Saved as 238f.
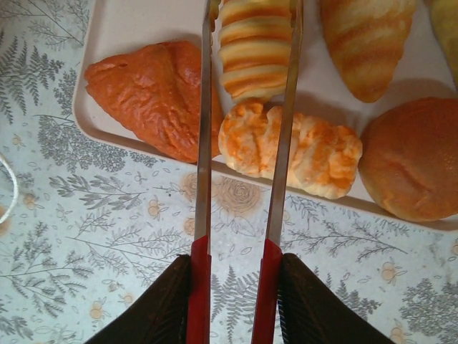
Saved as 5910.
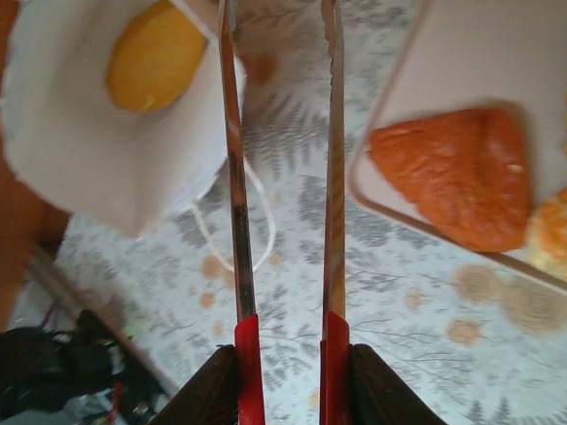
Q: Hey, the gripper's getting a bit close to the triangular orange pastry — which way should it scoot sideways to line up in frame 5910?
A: right
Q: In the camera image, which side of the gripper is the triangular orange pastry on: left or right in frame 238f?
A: left
